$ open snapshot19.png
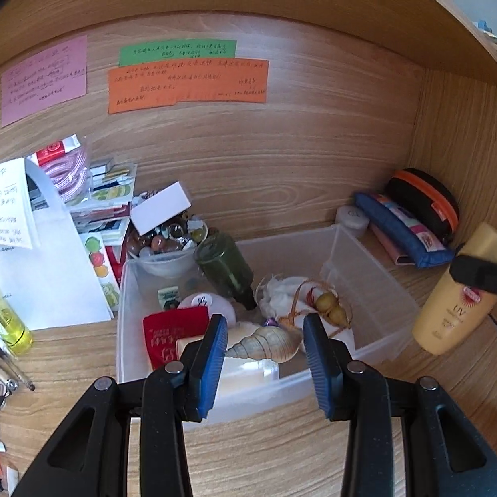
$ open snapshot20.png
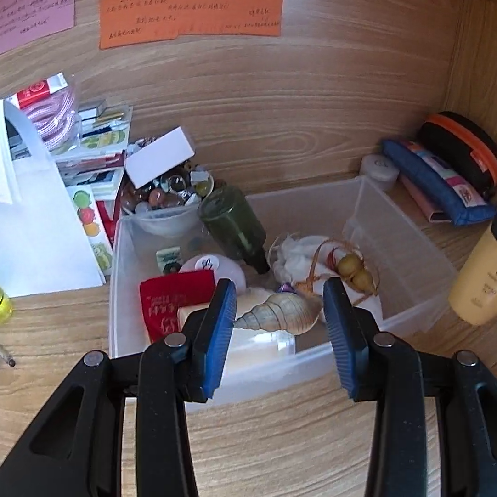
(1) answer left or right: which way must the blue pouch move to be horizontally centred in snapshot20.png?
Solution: left
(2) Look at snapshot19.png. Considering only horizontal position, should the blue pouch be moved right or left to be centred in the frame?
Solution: left
